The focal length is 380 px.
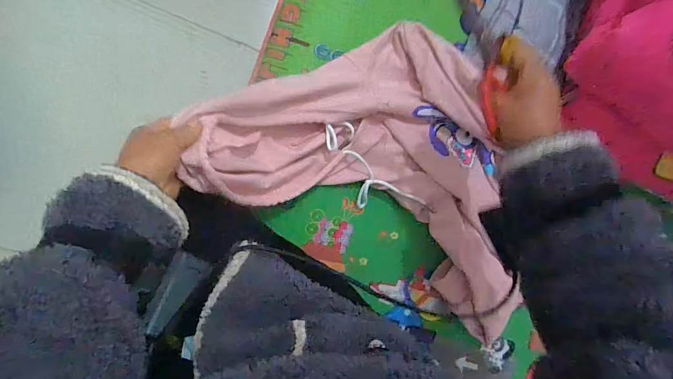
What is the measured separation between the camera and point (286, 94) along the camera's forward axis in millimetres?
451

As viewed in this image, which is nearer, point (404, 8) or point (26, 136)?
point (404, 8)

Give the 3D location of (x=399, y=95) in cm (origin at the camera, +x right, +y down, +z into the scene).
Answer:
(8.7, -12.9, 51.7)

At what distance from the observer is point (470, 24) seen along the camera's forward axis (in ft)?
1.724

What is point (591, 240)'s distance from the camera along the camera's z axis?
0.951 ft

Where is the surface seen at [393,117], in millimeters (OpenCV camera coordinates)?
(79, -99, 523)

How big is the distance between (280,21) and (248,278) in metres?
0.338

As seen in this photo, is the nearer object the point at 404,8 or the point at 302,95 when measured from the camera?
the point at 302,95

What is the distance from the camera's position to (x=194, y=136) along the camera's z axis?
0.379 m

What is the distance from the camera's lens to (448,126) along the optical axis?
21.15 inches

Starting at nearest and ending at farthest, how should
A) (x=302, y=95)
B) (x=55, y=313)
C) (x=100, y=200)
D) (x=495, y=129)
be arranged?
(x=55, y=313)
(x=100, y=200)
(x=495, y=129)
(x=302, y=95)

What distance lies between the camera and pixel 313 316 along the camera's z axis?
0.357 meters

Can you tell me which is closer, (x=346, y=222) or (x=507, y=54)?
(x=507, y=54)

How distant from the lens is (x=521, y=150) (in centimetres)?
33.8

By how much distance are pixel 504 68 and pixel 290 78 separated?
240 mm

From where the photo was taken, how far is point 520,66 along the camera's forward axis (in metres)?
0.358

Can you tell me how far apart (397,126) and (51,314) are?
426mm

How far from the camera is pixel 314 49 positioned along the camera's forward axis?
504 millimetres

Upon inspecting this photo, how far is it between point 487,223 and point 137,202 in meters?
0.326

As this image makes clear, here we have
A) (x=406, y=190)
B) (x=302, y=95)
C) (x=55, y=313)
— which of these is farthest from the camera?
(x=406, y=190)

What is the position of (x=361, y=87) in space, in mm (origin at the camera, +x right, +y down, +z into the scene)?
(33, -136, 505)

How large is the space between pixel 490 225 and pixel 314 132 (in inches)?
9.69

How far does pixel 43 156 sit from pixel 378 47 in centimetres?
78.8
